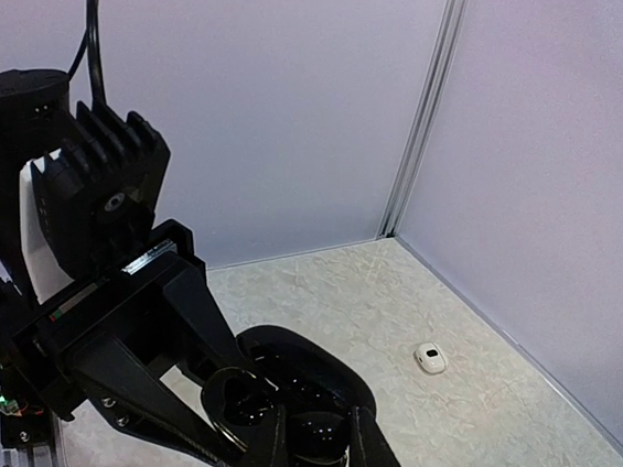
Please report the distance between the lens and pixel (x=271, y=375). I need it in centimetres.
It's about 11.5 cm away.
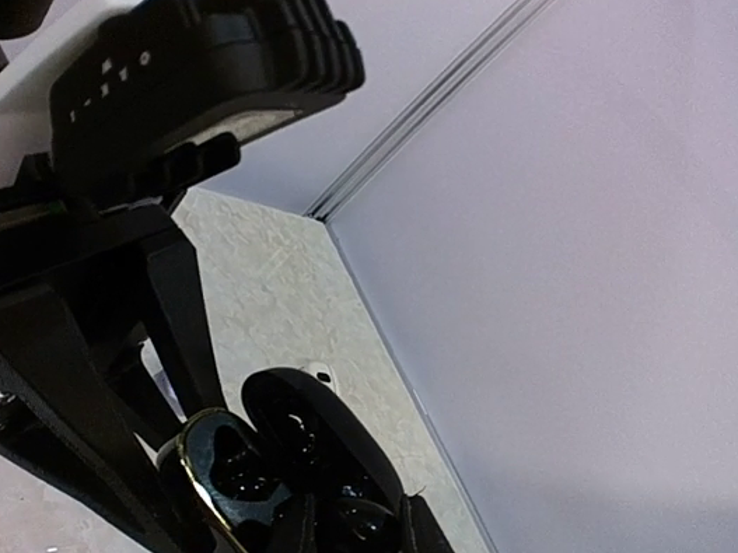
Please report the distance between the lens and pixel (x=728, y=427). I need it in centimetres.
It's about 44.0 cm away.
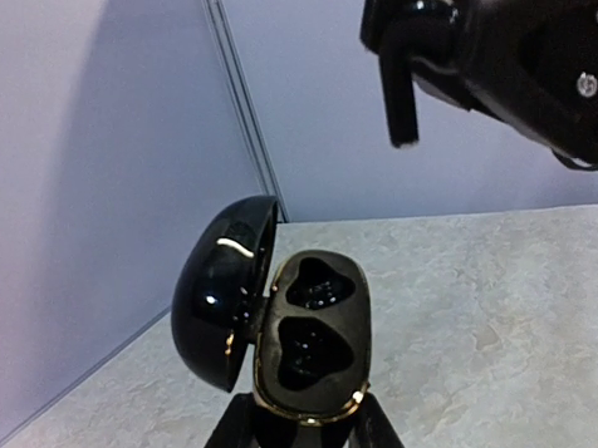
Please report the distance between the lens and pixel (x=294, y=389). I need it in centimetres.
It's about 7.5 cm away.
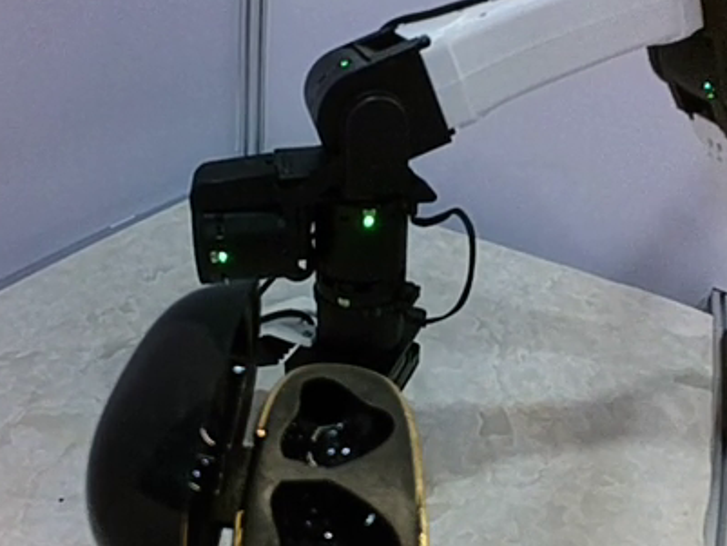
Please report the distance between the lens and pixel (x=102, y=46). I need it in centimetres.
It's about 66.4 cm away.
